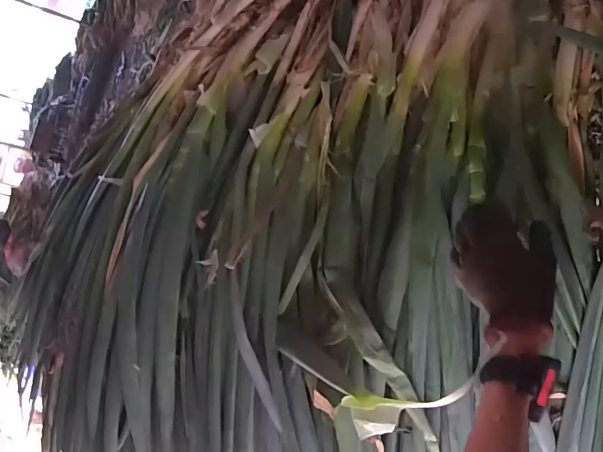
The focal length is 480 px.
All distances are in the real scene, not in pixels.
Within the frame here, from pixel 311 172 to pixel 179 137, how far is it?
0.800ft

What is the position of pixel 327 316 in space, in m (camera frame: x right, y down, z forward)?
(0.029, 0.104, 0.554)

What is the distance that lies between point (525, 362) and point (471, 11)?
47.9cm

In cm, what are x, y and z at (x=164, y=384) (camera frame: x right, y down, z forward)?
(-19.5, 19.7, 60.0)

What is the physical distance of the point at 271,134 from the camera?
0.65m

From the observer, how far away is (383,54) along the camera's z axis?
0.61 meters

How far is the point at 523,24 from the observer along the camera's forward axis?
23.47 inches

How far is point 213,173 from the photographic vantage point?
679 mm

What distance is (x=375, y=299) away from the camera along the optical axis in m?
0.56

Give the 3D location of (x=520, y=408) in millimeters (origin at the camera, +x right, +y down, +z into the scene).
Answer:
(179, 157, 355)

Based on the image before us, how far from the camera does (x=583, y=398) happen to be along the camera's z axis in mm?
439

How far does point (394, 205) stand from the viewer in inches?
22.73

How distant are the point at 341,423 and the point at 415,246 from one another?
0.22 m

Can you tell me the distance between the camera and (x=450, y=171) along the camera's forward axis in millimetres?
605

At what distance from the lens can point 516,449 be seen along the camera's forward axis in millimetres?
335

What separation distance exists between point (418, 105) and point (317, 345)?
326 millimetres
